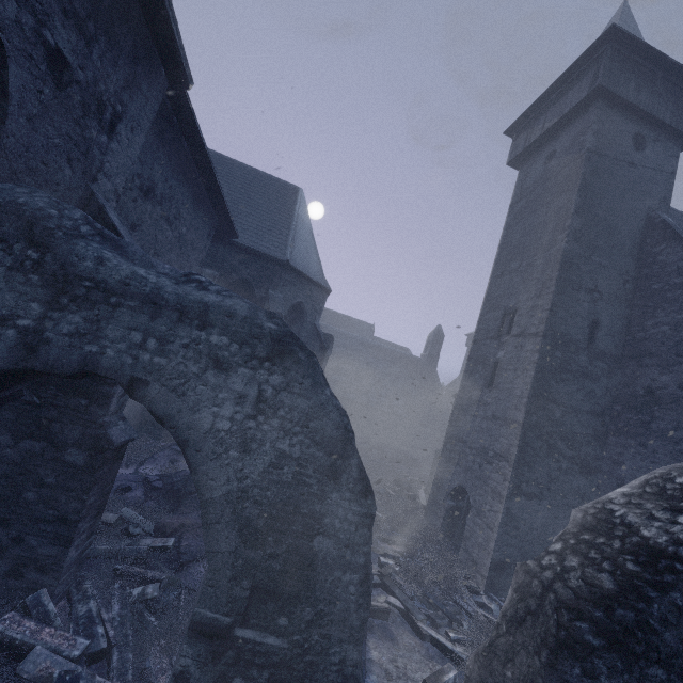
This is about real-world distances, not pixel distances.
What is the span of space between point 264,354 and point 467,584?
8.18 meters

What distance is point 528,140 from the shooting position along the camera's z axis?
12250mm

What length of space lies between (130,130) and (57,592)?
589 centimetres

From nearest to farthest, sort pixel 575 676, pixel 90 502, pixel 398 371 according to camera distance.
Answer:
pixel 575 676 < pixel 90 502 < pixel 398 371

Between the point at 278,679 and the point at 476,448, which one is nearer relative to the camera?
the point at 278,679

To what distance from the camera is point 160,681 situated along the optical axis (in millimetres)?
3494

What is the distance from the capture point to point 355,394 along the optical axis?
1128 inches

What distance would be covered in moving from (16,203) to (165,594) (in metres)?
4.93

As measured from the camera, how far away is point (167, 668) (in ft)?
11.9

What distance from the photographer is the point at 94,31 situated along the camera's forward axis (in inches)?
142

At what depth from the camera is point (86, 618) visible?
3928 mm

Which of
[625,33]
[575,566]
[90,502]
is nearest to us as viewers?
[575,566]

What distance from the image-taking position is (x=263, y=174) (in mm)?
16594

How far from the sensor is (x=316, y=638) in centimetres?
273

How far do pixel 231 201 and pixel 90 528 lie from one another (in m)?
13.3

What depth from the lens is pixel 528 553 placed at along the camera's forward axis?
8.12 metres

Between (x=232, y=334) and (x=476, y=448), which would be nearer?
(x=232, y=334)

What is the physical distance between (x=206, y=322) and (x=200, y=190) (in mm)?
7214

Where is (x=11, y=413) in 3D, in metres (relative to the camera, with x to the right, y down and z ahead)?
(-3.85, 0.84, 3.98)

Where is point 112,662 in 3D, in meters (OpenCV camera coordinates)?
(-2.39, 3.35, 3.56)

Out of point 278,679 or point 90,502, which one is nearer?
point 278,679

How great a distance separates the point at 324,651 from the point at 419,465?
20.5 meters

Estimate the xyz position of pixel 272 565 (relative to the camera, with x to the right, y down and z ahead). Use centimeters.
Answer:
(-55, 179, 274)
